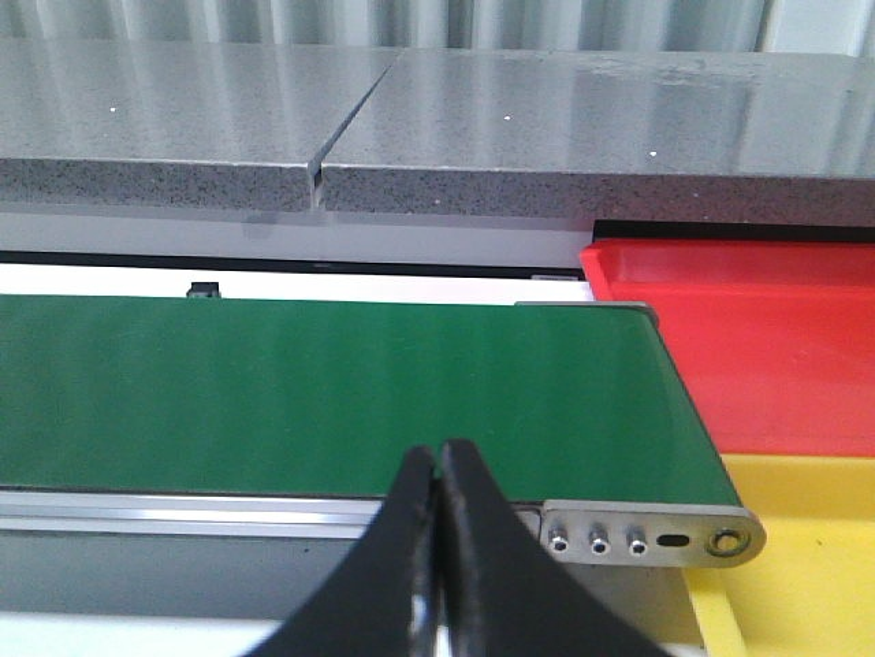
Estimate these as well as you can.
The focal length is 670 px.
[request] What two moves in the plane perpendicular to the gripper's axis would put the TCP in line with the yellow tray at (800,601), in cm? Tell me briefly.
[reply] Go 15.4 cm right and 14.8 cm down.
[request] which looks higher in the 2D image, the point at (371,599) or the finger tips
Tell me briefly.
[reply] The finger tips are higher in the 2D image.
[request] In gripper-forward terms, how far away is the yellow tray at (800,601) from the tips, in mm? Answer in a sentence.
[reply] Projected onto the approach axis, the distance from the fingertips to the yellow tray at (800,601) comes to 133 mm.
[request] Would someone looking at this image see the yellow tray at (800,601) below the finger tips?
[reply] Yes.
